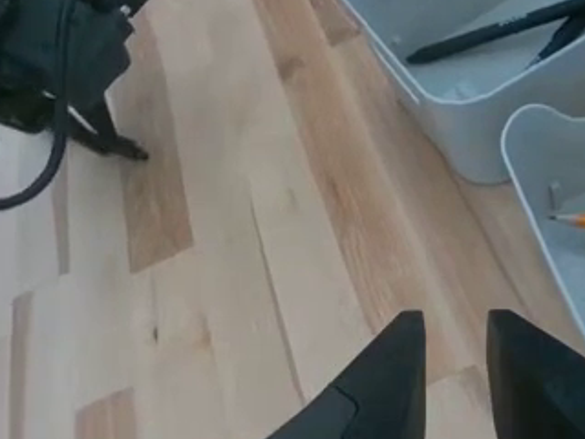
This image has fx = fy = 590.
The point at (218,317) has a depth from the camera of 0.357 metres.
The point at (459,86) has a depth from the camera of 0.369 metres.
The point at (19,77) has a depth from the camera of 0.382 metres.
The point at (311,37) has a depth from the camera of 0.455 metres.
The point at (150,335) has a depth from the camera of 0.370 metres.
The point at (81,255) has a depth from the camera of 0.431 metres.
